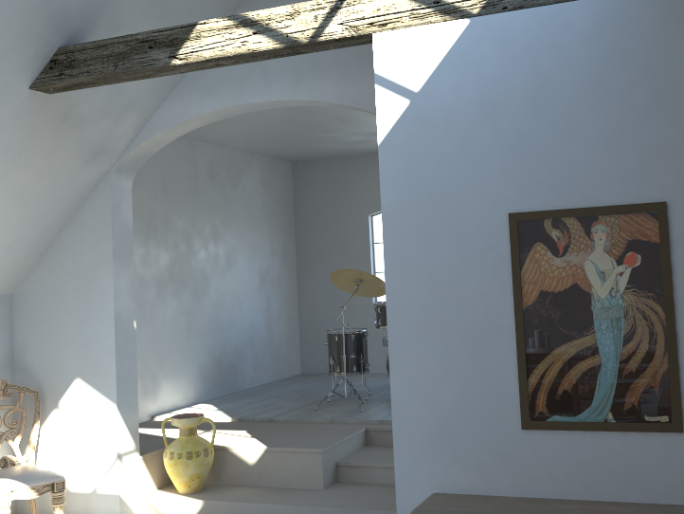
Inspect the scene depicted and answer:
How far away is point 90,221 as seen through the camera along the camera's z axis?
265 inches

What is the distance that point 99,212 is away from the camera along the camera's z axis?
21.9 ft

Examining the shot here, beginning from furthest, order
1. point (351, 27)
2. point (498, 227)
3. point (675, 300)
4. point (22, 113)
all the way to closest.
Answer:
point (22, 113) > point (351, 27) > point (498, 227) > point (675, 300)

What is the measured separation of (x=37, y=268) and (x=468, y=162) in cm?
419

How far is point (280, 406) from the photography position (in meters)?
8.81

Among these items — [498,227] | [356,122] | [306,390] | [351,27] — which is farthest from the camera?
[306,390]

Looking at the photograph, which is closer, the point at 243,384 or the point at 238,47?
the point at 238,47

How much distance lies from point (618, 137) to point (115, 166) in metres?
4.13

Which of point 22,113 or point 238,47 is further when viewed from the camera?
point 22,113

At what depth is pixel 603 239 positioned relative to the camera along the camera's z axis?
3.91 metres

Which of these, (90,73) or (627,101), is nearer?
(627,101)

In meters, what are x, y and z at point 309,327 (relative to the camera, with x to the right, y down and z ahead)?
(-0.45, 0.97, 11.69)

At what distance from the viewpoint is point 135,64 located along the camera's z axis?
5022mm

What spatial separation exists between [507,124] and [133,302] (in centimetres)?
384

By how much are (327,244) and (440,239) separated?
24.2 ft

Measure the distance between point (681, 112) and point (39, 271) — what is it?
5159 mm

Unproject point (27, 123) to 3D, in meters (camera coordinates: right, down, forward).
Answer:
(-2.07, -0.88, 5.59)

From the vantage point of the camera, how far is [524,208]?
160 inches

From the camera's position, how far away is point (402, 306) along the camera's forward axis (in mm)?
4321

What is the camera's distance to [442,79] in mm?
4233

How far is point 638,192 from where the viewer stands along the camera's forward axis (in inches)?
152

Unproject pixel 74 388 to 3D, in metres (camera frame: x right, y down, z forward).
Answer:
(-2.11, 1.03, 6.77)

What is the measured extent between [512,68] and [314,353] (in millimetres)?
7985
